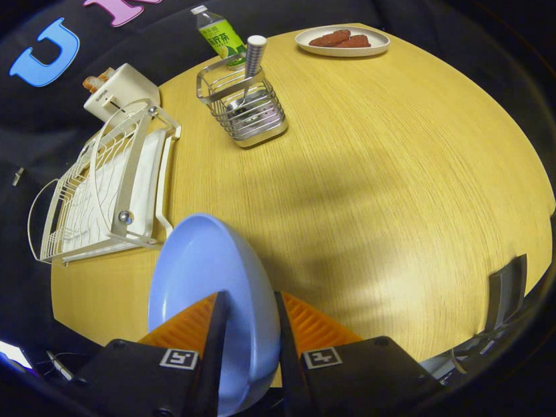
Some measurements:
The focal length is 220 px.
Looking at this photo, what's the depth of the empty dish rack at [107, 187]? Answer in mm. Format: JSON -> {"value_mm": 335}
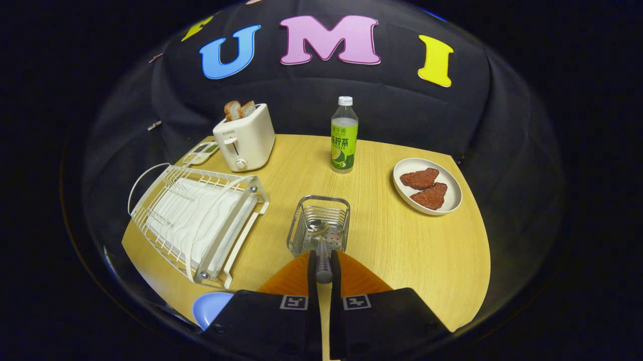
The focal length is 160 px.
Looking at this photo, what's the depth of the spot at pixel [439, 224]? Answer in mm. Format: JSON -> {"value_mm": 286}
